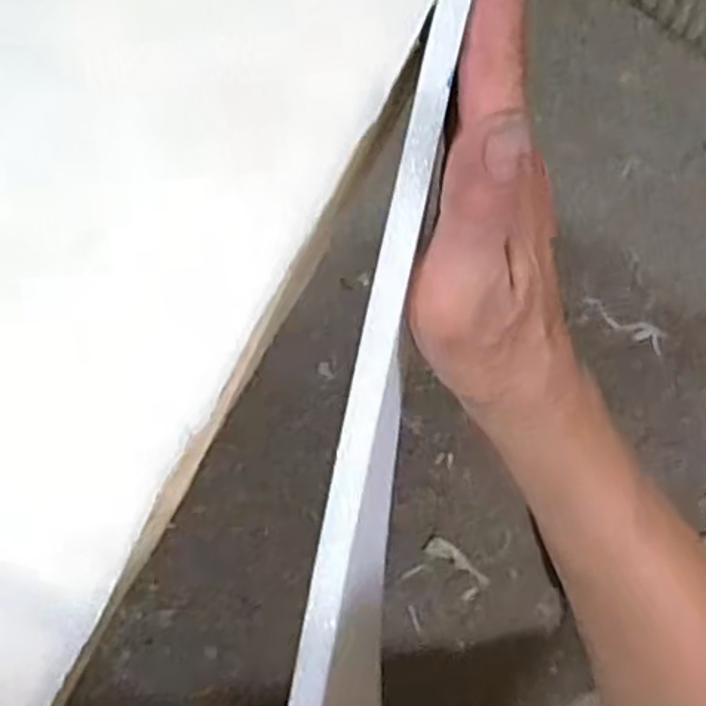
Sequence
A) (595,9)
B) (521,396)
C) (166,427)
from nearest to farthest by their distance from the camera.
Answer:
1. (166,427)
2. (521,396)
3. (595,9)

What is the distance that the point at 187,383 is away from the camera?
0.241 meters

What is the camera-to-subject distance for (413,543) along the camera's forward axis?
102.1 cm

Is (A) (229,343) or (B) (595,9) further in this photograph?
(B) (595,9)

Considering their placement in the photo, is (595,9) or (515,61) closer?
(515,61)

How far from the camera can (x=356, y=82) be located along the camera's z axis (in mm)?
247

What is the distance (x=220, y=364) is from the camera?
24.2cm

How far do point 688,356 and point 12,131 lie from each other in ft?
3.094

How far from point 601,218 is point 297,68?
2.812 ft

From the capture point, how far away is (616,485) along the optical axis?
0.285 metres

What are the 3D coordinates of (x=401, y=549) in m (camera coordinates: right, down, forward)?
(0.057, 0.232, 1.016)

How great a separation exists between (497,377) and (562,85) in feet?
2.828

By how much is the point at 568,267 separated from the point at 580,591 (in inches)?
30.72

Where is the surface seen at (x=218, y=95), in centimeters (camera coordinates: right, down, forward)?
(-4.2, -8.0, 25.0)

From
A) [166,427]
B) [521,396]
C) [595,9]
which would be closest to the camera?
[166,427]

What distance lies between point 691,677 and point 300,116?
0.737 ft

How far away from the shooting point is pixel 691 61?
1030 millimetres

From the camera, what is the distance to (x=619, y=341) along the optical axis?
1032 millimetres

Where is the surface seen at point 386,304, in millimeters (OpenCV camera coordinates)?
(10, -15, 246)

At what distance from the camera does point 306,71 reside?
24.8 centimetres

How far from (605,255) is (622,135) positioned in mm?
157

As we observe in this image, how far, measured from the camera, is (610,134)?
3.397 ft

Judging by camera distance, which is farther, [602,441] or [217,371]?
[602,441]
